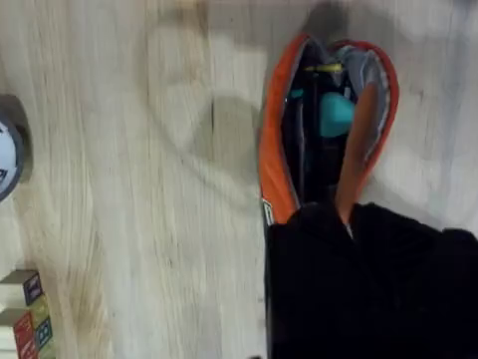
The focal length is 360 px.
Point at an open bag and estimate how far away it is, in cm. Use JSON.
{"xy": [328, 120], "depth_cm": 34.1}
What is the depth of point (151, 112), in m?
0.374
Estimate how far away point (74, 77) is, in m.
0.367
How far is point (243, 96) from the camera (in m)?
0.366
